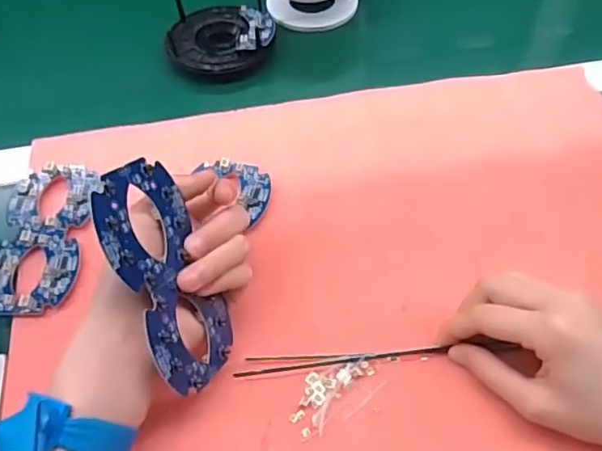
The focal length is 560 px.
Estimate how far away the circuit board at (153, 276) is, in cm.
30.3
